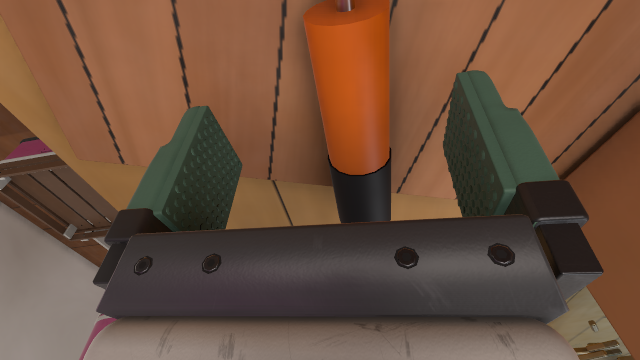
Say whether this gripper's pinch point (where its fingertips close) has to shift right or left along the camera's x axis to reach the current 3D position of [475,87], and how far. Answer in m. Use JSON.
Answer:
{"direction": "right", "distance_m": 0.046}

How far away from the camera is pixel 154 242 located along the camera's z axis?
0.248ft

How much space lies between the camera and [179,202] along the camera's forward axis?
99 mm

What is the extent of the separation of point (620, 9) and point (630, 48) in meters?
0.03

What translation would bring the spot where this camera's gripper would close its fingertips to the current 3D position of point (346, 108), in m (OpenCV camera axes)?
(0.008, -0.010, 0.010)

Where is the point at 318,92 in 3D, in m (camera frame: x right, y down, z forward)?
(-0.001, -0.042, 0.145)

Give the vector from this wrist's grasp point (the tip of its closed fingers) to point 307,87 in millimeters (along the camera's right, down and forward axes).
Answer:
(-12, -29, 41)

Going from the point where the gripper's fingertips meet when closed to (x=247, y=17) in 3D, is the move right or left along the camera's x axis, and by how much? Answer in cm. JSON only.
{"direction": "left", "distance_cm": 3.9}

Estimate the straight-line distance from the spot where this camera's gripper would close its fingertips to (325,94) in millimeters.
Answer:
20

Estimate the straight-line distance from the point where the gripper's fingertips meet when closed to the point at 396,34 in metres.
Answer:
0.06

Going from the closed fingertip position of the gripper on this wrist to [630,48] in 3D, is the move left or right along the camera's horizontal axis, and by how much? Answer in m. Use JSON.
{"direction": "right", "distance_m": 0.158}

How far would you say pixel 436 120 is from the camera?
18.8 centimetres

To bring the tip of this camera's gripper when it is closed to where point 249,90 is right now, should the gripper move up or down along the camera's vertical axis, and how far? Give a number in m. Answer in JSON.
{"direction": "up", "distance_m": 0.028}

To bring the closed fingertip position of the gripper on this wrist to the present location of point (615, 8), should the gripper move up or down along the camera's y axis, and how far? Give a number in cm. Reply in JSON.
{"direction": "up", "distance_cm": 5.9}

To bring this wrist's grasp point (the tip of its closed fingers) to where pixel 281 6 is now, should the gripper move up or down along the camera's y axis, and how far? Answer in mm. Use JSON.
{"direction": "up", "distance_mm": 58}

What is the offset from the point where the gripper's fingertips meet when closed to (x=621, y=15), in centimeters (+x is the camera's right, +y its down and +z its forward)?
(14.2, -5.7, 1.7)

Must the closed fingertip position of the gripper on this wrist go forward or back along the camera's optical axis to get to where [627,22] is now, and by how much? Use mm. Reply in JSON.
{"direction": "forward", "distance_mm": 19}

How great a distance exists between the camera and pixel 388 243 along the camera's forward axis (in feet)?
0.21
